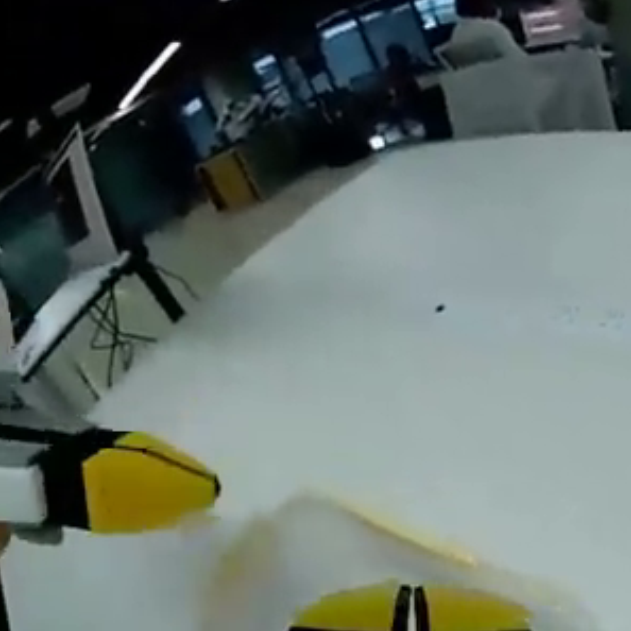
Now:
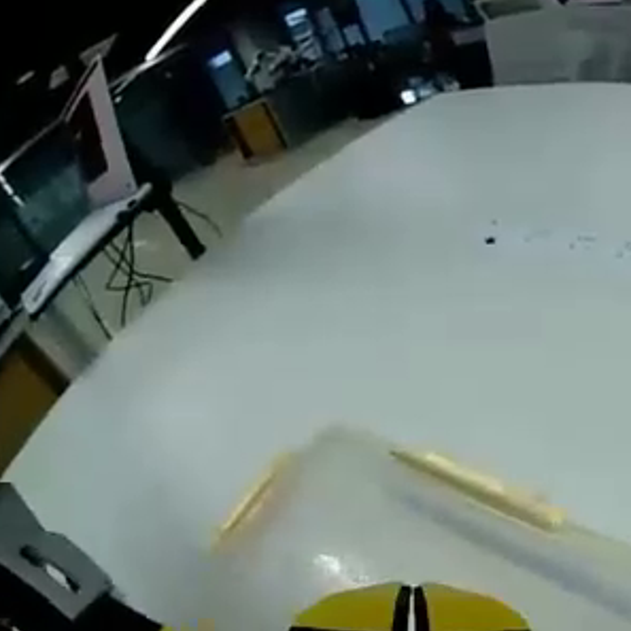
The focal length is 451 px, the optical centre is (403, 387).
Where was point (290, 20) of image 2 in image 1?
[258, 68]
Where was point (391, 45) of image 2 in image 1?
[358, 92]
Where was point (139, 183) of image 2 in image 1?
[118, 250]
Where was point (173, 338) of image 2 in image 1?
[156, 404]
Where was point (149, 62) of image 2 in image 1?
[123, 111]
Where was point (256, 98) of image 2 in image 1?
[227, 148]
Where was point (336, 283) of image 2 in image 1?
[305, 354]
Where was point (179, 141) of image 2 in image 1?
[153, 190]
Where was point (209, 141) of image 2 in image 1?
[183, 190]
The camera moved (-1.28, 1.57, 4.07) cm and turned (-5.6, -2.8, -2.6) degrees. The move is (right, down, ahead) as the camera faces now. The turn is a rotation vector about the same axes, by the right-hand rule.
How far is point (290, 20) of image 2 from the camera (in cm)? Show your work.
Match in image 1: (258, 68)
Lens distortion: too large to triangulate
Depth by eye ≈ 372.9 cm
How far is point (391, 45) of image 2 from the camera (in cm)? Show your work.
Match in image 1: (358, 92)
Lens distortion: too large to triangulate
Depth by eye ≈ 374.4 cm
